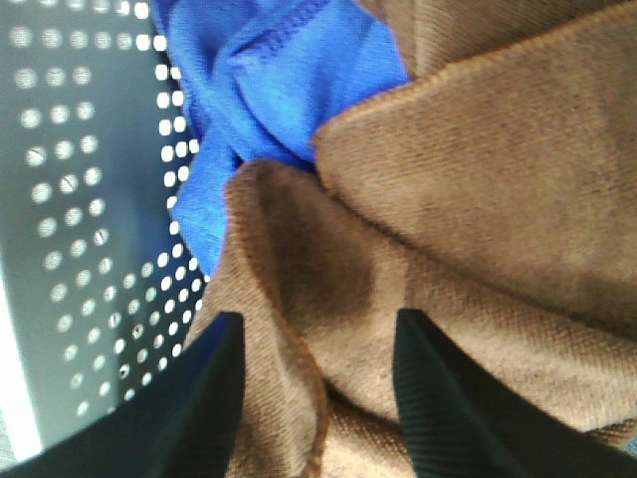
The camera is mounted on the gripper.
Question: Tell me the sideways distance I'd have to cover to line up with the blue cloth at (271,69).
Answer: 1.3cm left.

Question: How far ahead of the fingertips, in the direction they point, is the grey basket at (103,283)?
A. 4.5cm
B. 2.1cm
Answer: A

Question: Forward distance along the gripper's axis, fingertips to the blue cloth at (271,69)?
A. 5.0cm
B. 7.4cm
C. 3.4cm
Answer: A

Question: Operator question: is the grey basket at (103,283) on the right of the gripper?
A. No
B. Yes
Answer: A

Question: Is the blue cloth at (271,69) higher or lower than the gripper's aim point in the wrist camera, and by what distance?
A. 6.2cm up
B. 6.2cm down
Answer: A

